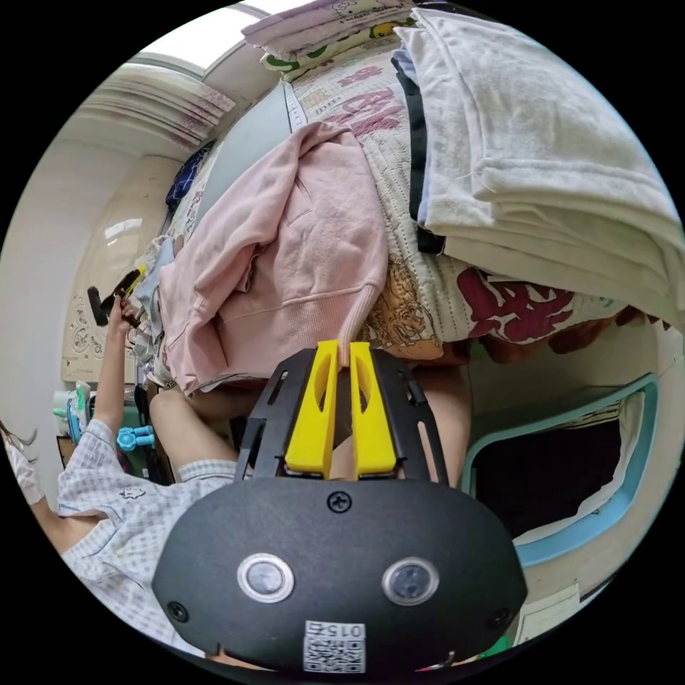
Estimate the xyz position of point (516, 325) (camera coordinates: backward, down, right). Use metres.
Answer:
(-0.158, -0.022, 0.179)

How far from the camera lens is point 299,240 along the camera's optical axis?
210 millimetres

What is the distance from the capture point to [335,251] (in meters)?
0.190

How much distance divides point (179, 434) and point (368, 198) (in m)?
0.726

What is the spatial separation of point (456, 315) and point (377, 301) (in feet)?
0.268

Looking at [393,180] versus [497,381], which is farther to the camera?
[497,381]

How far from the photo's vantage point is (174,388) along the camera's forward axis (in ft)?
1.857

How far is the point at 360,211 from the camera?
0.191m

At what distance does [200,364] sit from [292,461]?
0.285 m

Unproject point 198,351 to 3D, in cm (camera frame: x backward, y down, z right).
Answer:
(-26.0, 0.6, -21.5)

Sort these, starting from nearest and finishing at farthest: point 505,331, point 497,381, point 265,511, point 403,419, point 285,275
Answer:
point 265,511, point 403,419, point 505,331, point 285,275, point 497,381

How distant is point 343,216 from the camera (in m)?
0.195

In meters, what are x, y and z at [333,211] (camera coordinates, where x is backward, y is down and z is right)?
(-0.199, -0.153, -0.008)

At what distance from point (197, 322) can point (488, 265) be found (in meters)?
0.341

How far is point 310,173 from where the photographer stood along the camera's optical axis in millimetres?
229

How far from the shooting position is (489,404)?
52.0cm

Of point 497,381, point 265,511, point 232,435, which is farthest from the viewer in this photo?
point 232,435

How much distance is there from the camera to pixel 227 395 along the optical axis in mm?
644

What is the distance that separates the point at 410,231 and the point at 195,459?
2.260ft

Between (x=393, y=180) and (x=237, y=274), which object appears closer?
(x=393, y=180)

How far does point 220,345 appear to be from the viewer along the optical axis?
0.291m

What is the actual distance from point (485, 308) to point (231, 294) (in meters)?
0.316
